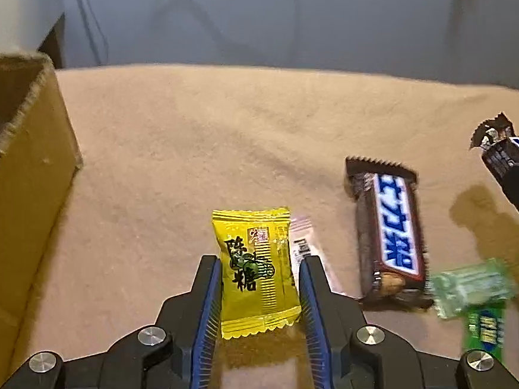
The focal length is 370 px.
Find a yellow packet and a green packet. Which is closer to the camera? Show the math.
Yellow packet: pixel (259, 293), depth ≈ 11.3 cm
Green packet: pixel (457, 291), depth ≈ 14.9 cm
Compare the depths: 11.3 < 14.9
Answer: yellow packet
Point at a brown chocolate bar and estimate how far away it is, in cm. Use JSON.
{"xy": [394, 264], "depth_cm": 14.0}
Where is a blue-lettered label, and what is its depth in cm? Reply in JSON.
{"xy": [394, 216], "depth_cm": 15.6}
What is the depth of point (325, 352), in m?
0.074
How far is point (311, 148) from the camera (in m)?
0.203
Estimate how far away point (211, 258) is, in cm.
11.3
